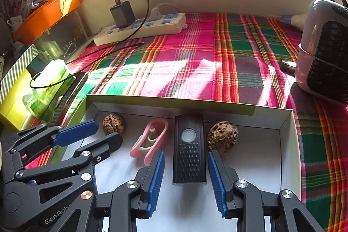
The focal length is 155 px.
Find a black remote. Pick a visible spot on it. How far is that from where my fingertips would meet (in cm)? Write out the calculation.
Where the fingertips would meet: at (186, 158), depth ≈ 12.9 cm
Black remote: at (189, 153), depth ≈ 12.5 cm
Ahead = object depth − fingertip depth = 12.5 − 12.9 = -0.4 cm
Right of the fingertips ≈ 0.3 cm
Down from the fingertips ≈ -0.6 cm
Straight-line distance = √(ahead² + right² + down²) = √((-0.4)² + 0.3² + (-0.6)²) = 0.8 cm
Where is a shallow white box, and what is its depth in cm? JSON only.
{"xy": [284, 148], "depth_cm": 12.5}
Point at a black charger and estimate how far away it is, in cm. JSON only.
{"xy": [122, 15], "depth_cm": 29.9}
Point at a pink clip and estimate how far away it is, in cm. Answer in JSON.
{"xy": [151, 140], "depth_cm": 14.6}
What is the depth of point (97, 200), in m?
0.07
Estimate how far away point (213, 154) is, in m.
0.11
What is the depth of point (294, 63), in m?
0.19
